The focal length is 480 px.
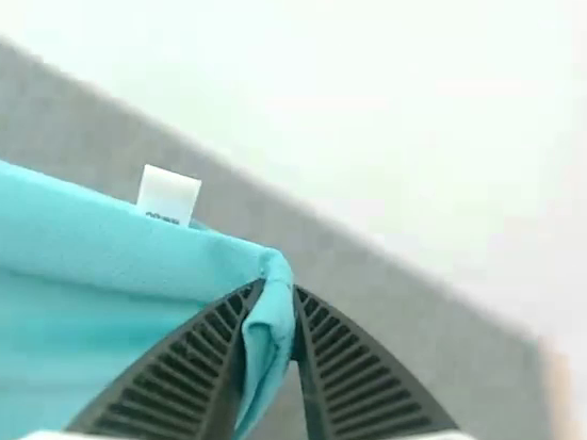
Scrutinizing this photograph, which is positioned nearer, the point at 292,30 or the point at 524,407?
the point at 292,30

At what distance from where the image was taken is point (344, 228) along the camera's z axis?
0.604 m

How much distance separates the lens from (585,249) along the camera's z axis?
530mm

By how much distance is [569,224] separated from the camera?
20.22 inches

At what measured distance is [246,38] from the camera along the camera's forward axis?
475 mm

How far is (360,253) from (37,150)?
14.85 inches

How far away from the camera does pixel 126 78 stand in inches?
21.13

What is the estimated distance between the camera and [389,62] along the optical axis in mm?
458

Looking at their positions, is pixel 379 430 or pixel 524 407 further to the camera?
pixel 524 407

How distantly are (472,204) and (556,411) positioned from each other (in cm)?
30.3

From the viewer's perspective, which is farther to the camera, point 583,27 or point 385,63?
point 385,63

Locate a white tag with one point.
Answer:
(168, 198)

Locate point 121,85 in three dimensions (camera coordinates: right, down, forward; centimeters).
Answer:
(-19.1, -15.0, 54.5)

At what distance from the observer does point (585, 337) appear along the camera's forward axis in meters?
0.617

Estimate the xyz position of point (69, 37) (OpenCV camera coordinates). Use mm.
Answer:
(-237, -193, 518)

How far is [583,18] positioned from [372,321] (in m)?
0.361

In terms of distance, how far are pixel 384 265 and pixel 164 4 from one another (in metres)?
0.388

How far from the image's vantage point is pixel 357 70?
470mm
